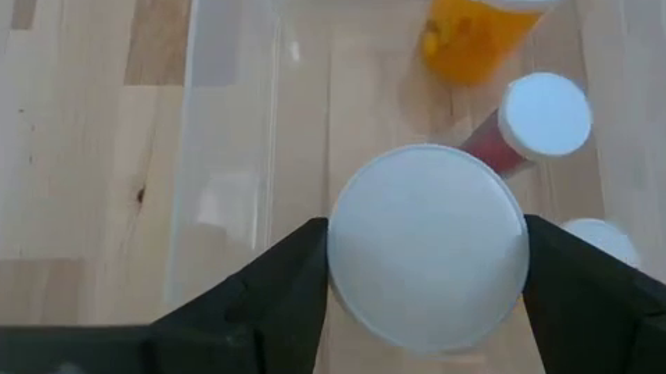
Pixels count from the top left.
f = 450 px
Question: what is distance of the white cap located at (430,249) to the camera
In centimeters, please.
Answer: About 9.7 cm.

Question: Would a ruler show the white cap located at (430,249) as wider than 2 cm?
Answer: yes

